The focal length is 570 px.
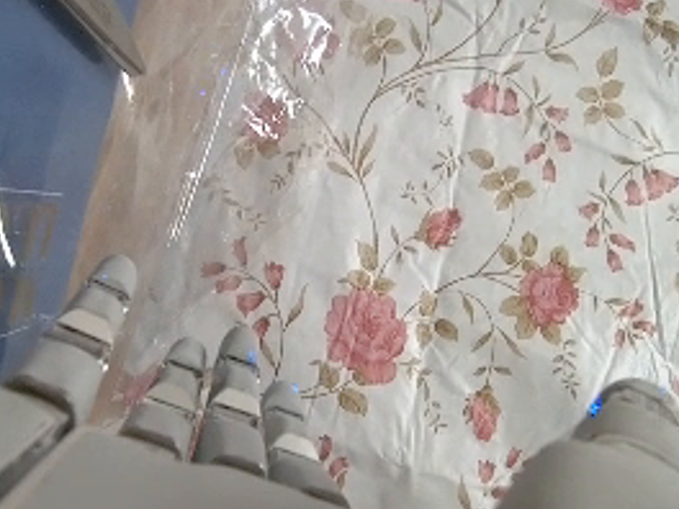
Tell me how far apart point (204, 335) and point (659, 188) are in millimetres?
470

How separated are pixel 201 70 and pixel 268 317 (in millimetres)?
204

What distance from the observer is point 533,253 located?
57.8 cm

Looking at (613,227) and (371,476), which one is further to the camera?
(613,227)

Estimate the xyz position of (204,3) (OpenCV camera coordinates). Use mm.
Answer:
(-93, -153, 400)

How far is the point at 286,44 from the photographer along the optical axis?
1.869 ft

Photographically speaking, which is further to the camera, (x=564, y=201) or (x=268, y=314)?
(x=564, y=201)

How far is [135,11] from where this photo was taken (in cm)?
24.6

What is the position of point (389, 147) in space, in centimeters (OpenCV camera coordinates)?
(4.6, -9.2, 57.6)

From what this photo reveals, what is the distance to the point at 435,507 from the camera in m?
0.52

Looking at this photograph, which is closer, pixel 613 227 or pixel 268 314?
pixel 268 314

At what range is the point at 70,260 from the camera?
0.804 feet

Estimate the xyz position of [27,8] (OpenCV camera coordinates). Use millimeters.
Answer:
(-92, -65, 169)

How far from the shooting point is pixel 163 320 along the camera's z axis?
0.52m

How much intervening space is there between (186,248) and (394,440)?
256mm

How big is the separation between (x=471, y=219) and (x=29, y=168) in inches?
17.85

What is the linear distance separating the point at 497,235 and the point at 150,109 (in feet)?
1.19

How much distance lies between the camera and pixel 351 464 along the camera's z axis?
0.52 metres

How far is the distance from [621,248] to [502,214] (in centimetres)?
11.9

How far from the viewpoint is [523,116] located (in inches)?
23.72

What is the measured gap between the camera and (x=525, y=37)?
0.60 m
